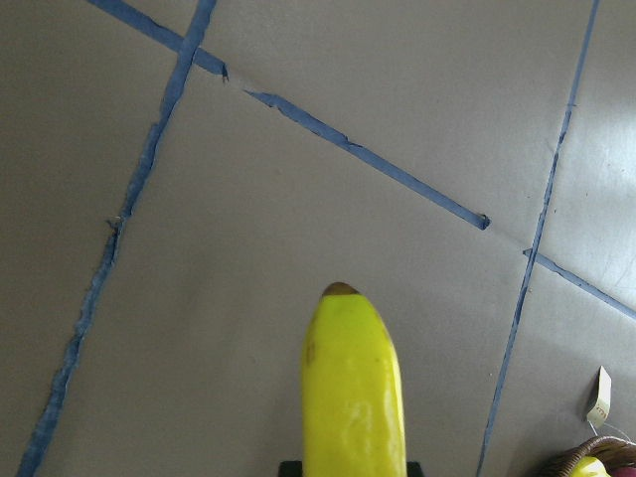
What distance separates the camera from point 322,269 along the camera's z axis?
0.34 metres

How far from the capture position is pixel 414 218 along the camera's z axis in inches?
15.19

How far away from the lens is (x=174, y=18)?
0.867 ft

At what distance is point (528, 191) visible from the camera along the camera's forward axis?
0.48 m

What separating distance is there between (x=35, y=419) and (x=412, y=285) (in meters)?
0.28

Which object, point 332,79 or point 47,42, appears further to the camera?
point 332,79

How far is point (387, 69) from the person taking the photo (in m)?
0.36

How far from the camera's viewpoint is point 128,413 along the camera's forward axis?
10.44 inches

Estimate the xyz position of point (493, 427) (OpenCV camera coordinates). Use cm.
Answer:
(17.8, 19.0, 46.9)

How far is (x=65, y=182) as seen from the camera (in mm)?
239

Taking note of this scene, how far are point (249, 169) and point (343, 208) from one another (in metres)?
0.08

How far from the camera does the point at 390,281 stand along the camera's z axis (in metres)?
0.38

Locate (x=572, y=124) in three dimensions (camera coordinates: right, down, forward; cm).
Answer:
(28.5, -13.1, 51.7)

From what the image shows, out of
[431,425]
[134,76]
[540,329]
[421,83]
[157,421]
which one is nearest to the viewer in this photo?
[134,76]

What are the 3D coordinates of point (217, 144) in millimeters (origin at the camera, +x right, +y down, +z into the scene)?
(-62, -59, 284)

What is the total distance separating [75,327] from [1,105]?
0.381 ft

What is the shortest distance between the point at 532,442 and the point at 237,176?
0.45 metres

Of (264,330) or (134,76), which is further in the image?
(264,330)

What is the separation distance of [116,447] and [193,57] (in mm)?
230

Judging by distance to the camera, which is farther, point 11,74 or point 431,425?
point 431,425

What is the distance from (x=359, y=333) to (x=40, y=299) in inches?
7.02

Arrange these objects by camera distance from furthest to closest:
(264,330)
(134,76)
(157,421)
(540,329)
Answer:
(540,329) → (264,330) → (157,421) → (134,76)

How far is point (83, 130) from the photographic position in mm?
242
